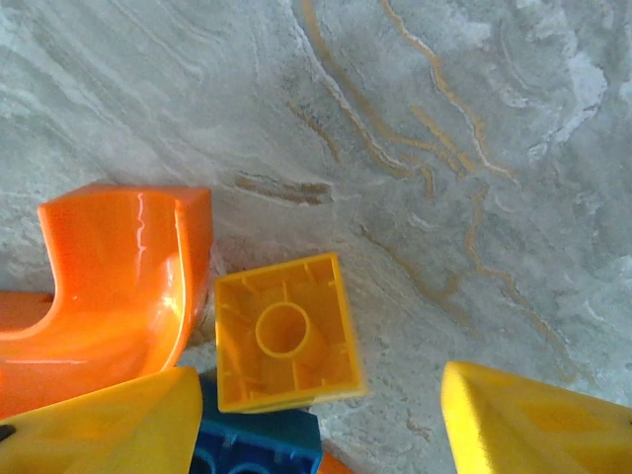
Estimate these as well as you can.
**Question:** Horizontally, relative to the curved orange brick at pixel <110, 286>, is the upside-down yellow brick at pixel <287, 331> left or right in the picture?
**Answer:** right

**Question:** Along the camera's axes, how far is it from the blue brick at pixel <258, 445> to the curved orange brick at pixel <110, 286> in each of left/right, up/down and forward/back? I need it in cm.
**Answer:** left 3.7, then up 4.5, then back 0.8

**Question:** Judging by the image, which way, down or up, should the blue brick at pixel <258, 445> go to reach the upside-down yellow brick at pixel <287, 331>?
**Answer:** up

**Question:** Does moving the gripper forward 2 cm result in the fingertips passing the upside-down yellow brick at pixel <287, 331>? True or false?
**Answer:** true

